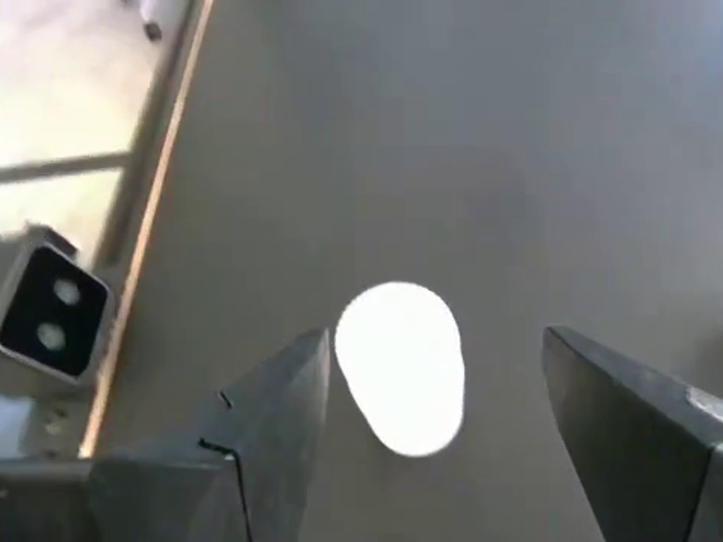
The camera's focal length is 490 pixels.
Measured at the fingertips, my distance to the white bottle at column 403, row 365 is 18 millimeters.
